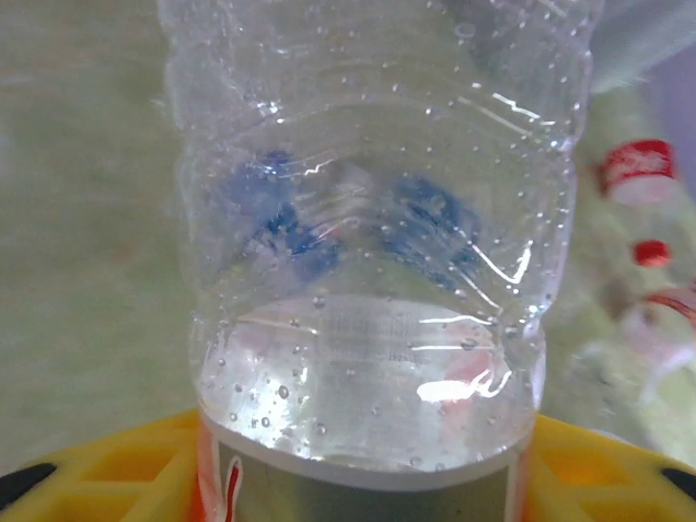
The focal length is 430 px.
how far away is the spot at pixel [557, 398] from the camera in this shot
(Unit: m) 0.369 m
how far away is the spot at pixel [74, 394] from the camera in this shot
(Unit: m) 0.227 m
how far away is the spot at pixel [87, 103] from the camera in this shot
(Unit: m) 0.270 m
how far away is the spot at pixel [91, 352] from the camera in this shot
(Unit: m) 0.235 m
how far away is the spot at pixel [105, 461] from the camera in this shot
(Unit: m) 0.064 m
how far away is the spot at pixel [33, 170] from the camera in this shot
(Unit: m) 0.247 m
